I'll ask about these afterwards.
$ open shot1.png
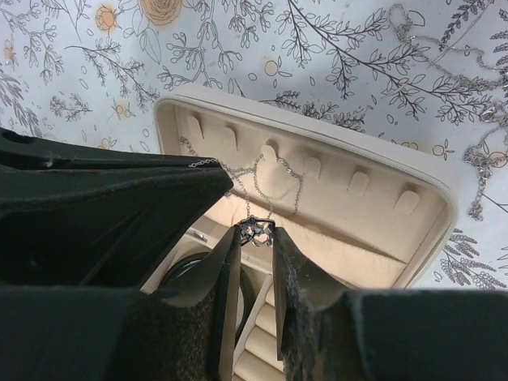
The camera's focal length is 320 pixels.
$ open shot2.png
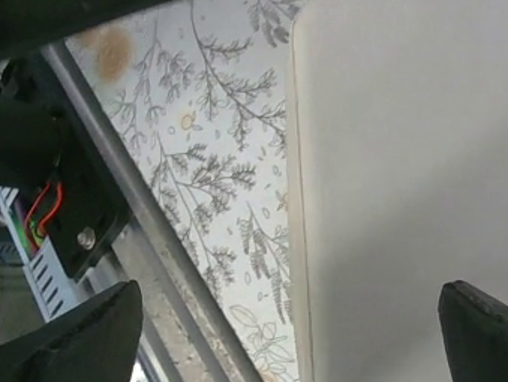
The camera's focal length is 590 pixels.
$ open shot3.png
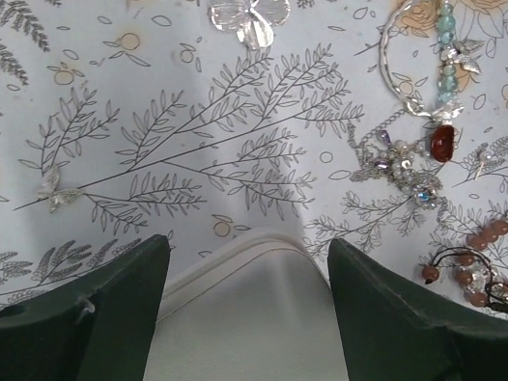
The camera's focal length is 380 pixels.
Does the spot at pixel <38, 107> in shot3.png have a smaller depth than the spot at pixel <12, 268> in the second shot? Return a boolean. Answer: True
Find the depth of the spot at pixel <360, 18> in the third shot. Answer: 189 mm
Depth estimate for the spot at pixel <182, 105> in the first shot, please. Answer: 160 mm
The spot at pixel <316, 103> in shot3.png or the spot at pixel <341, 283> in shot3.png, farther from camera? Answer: The spot at pixel <316, 103> in shot3.png
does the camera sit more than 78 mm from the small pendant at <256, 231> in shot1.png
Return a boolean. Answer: True
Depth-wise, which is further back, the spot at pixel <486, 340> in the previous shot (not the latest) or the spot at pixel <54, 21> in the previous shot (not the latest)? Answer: The spot at pixel <54, 21> in the previous shot (not the latest)
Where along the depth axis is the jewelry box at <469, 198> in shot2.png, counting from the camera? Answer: 181 mm
